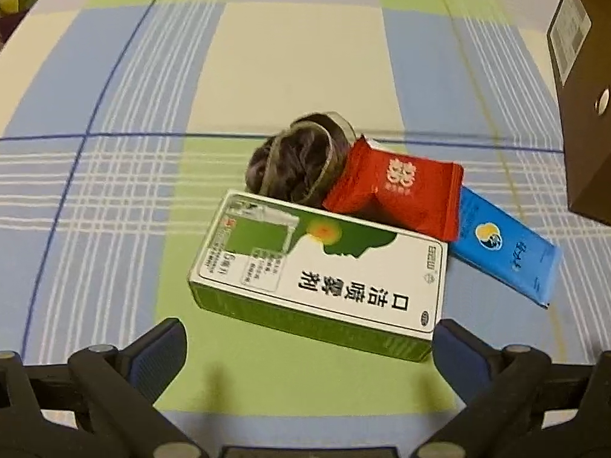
Going straight from the green-white box at (322, 272) to the checked tablecloth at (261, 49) covers 215 mm.
The green-white box is roughly 61 mm across.
At its longest, the green-white box measures roughly 114 mm.
